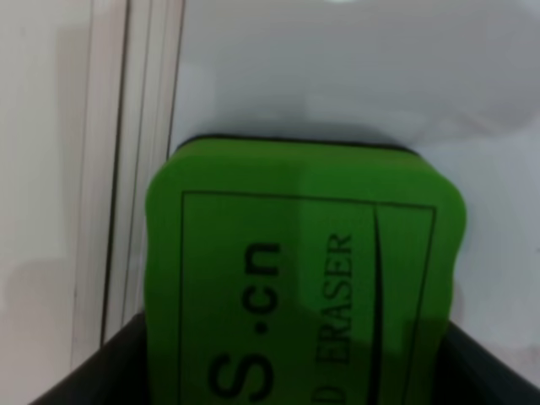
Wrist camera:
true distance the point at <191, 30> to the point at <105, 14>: 2 cm
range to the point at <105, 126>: 12 cm
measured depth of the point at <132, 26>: 11 cm
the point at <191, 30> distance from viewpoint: 11 cm
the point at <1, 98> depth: 11 cm
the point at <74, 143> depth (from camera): 12 cm
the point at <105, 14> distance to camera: 11 cm
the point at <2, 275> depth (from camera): 13 cm
